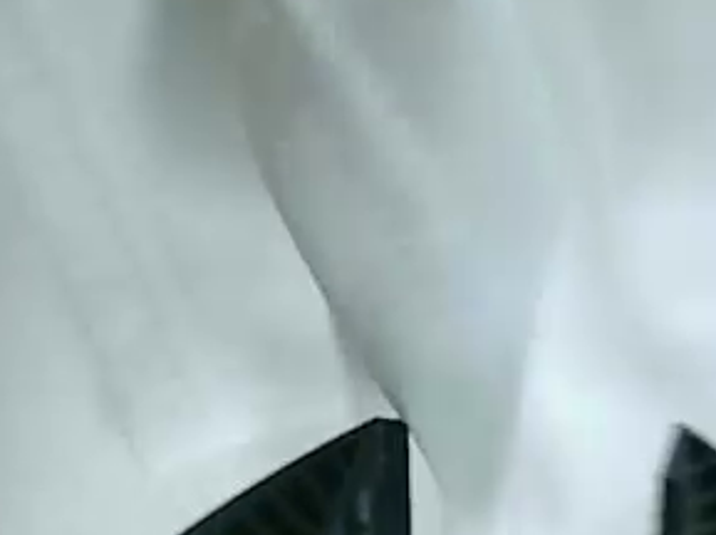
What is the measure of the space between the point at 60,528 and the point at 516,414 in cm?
6.9

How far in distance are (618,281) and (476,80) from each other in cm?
3.6

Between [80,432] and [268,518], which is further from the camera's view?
[80,432]

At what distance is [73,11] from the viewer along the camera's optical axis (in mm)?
144

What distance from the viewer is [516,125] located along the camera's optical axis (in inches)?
5.72

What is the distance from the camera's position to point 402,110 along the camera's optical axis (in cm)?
14.1

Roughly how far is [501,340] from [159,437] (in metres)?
0.051

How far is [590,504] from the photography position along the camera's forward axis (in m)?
0.166

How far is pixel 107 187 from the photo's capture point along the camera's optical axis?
0.496 feet

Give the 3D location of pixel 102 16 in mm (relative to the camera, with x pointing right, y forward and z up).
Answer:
(-31, 144, 31)

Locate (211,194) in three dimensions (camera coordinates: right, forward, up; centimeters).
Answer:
(-1.9, 15.1, 1.0)

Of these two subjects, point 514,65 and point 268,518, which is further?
point 514,65

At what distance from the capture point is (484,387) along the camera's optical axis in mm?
150

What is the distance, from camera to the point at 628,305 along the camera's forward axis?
155mm

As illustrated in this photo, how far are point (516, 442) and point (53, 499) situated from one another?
0.067 m

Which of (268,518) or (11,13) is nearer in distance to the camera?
(268,518)

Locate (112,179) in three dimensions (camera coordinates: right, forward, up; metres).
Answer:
(-0.032, 0.151, 0.011)

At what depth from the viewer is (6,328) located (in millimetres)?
158

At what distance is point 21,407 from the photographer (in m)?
0.162

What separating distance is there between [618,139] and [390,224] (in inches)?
1.31

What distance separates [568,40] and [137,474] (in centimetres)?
8.6
